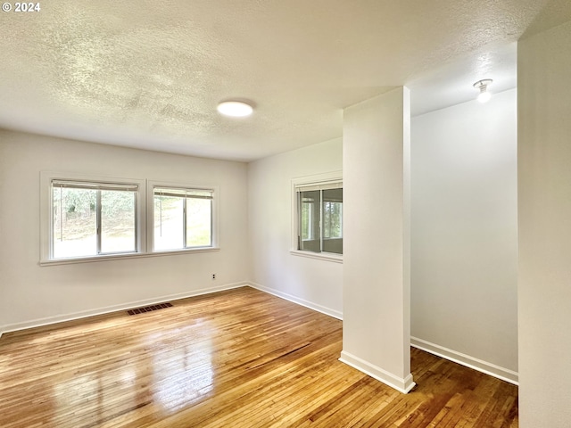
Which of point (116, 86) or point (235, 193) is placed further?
point (235, 193)

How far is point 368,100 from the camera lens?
246cm

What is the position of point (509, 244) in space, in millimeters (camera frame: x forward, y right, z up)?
(2303, 1983, -272)

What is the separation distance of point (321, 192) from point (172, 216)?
270 centimetres

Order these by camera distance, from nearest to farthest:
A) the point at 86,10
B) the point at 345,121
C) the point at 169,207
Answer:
the point at 86,10 → the point at 345,121 → the point at 169,207

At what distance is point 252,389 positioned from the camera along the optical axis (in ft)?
7.20

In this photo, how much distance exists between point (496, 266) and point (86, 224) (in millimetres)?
5159

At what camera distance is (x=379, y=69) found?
1.97 meters

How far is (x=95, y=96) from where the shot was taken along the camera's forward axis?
240 cm

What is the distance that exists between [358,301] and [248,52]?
230 centimetres

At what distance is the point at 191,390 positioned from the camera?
2.18 meters

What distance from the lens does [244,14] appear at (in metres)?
1.41

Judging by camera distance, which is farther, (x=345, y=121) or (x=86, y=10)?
(x=345, y=121)

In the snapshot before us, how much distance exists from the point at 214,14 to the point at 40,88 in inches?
74.8

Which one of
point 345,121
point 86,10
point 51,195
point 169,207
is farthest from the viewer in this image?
point 169,207

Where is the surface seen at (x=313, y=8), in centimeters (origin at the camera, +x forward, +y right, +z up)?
(136, 15, 108)

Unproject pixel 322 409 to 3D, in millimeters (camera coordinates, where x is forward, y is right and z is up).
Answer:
(1963, 279, -1475)

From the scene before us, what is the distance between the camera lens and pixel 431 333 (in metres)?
2.80

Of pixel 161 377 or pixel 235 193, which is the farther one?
pixel 235 193

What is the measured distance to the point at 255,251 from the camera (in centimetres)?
541

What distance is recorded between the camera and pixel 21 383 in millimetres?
2291

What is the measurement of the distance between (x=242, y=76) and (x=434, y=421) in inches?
115

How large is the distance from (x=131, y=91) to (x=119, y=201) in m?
2.43
